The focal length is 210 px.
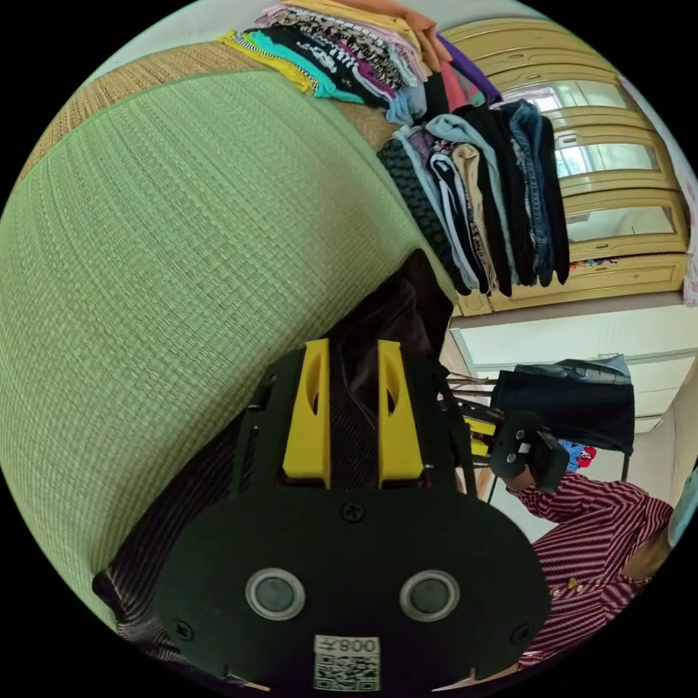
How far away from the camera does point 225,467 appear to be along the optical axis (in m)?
0.145

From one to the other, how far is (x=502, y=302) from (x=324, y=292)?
1.445 m

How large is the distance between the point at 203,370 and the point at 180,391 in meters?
0.026

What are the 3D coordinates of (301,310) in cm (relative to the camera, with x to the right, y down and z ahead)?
(-4.9, -4.0, 21.7)

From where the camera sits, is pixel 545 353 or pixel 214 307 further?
pixel 545 353

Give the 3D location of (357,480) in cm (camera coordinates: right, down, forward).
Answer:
(0.9, 15.3, 22.3)

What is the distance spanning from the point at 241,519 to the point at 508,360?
6.458 feet

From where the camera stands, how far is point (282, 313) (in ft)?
0.667

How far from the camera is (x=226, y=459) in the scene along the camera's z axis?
14.8 cm

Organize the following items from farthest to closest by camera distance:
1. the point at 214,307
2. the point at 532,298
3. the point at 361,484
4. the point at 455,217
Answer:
the point at 532,298 → the point at 455,217 → the point at 361,484 → the point at 214,307

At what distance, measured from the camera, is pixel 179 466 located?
0.128m

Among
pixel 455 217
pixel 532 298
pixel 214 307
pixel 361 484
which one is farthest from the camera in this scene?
pixel 532 298

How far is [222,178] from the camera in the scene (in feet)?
0.530

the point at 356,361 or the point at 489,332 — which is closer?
the point at 356,361

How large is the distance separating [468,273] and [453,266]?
0.038 m

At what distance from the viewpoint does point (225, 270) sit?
0.170 metres

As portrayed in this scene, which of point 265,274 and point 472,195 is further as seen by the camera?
point 472,195

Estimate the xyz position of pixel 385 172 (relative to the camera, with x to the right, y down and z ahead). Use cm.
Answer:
(7.3, -35.5, 34.3)

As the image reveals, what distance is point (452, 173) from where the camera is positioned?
0.896 ft

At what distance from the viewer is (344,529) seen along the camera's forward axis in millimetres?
43

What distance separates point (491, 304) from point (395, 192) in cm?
127.5

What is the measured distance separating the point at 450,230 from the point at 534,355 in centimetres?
157.9

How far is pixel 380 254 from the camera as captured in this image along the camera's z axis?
304 millimetres
